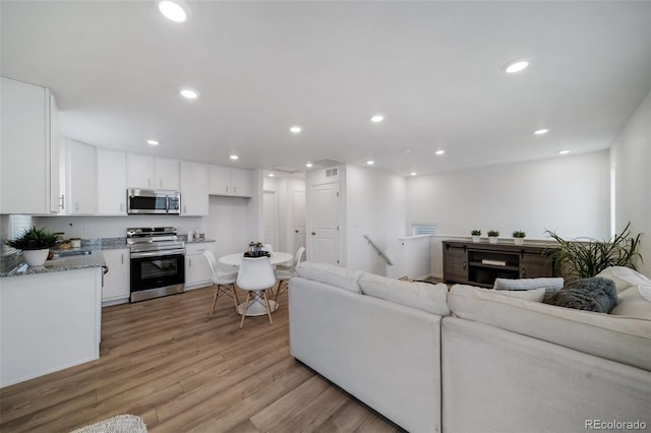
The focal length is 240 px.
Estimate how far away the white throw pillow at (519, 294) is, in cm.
146.4
